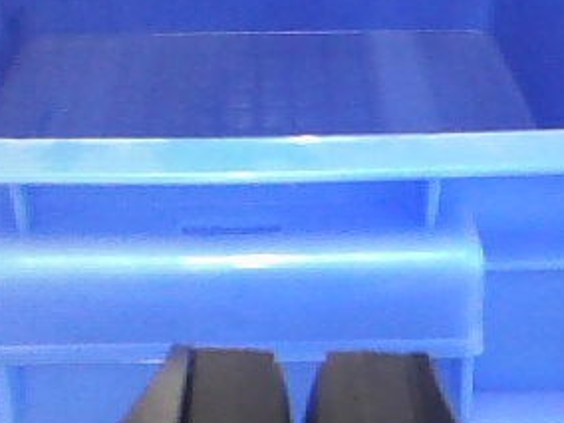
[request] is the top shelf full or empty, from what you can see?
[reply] looks empty
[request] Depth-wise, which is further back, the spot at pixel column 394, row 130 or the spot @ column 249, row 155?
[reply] The spot at pixel column 394, row 130
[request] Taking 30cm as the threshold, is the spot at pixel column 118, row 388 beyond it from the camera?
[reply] No
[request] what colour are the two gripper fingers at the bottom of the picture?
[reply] they're dark grey, nearly black.
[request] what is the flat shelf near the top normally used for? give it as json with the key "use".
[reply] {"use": "holding or storing things"}
